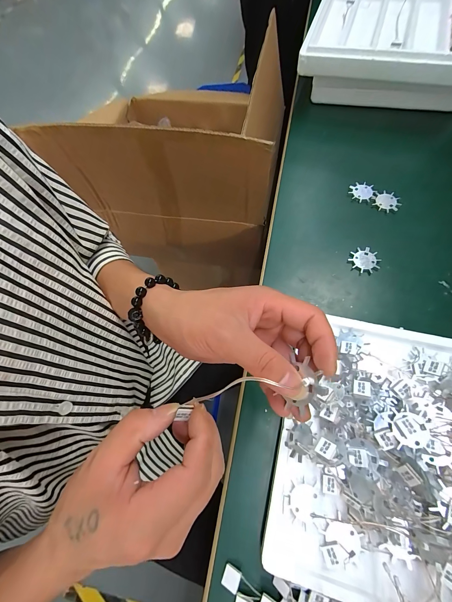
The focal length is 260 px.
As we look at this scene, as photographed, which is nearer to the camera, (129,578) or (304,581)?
(304,581)

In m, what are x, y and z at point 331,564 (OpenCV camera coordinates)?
(0.091, 0.227, 0.224)

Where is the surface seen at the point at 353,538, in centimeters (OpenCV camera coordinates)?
(11.4, 21.3, 23.3)

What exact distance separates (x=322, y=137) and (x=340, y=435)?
1.594 feet

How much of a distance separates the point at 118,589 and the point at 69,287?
3.603 feet

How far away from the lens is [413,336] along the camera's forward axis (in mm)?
297

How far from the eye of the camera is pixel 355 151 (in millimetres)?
473

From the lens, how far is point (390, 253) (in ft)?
1.174

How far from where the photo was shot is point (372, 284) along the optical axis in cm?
35.0

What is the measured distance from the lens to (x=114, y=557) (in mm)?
146

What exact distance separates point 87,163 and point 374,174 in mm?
561

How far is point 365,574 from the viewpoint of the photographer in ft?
0.760

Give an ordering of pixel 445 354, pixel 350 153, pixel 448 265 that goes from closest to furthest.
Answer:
pixel 445 354
pixel 448 265
pixel 350 153

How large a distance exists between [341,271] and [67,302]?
1.086 feet

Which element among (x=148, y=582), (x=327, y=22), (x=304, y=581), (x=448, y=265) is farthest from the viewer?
(x=148, y=582)

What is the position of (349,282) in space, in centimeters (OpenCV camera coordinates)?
(16.8, -2.5, 35.4)

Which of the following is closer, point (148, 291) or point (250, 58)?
point (148, 291)

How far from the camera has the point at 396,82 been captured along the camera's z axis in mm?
424

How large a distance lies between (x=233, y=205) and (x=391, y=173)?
1.015 ft

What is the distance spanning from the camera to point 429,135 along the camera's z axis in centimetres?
48.1

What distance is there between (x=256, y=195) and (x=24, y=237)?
1.369ft

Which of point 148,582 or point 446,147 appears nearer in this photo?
point 446,147

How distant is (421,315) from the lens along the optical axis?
0.326 m
